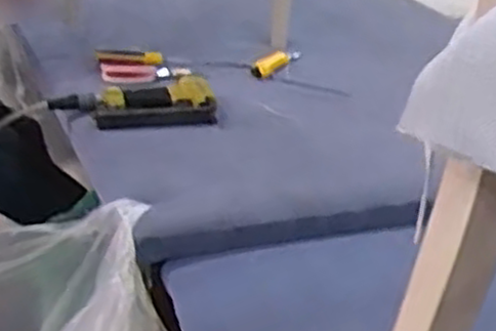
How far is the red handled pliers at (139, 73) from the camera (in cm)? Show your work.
Edges: (100, 74), (189, 74)
Physical span parallel to the image plane ≈ 16.0 cm
Span in the image = 189 - 100 = 89 px
Focal length ≈ 790 px
Distance = focal length * physical span / span in the image = 790 * 16.0 / 89 = 142.0 cm
